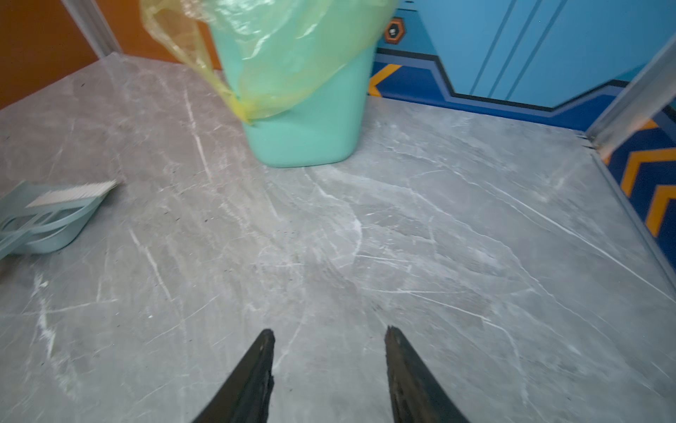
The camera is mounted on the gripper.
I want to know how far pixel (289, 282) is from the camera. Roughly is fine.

The depth is 275 millimeters.

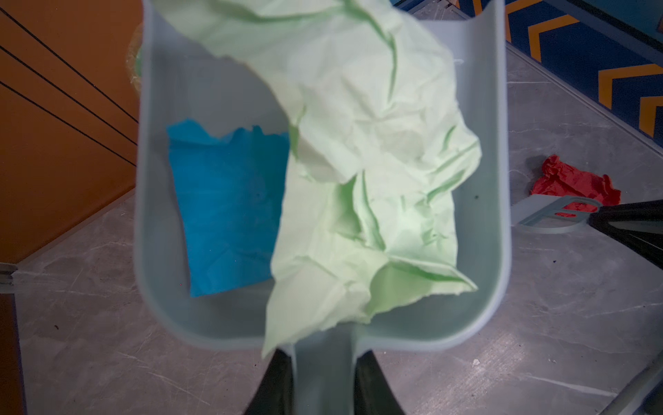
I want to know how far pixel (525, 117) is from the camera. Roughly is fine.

The depth is 455 millimeters.

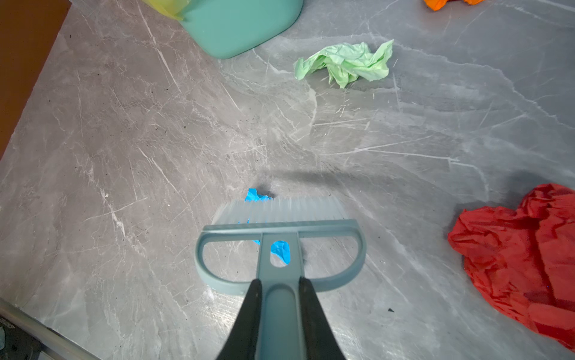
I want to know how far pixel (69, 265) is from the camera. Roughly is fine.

The depth is 328 millimeters.

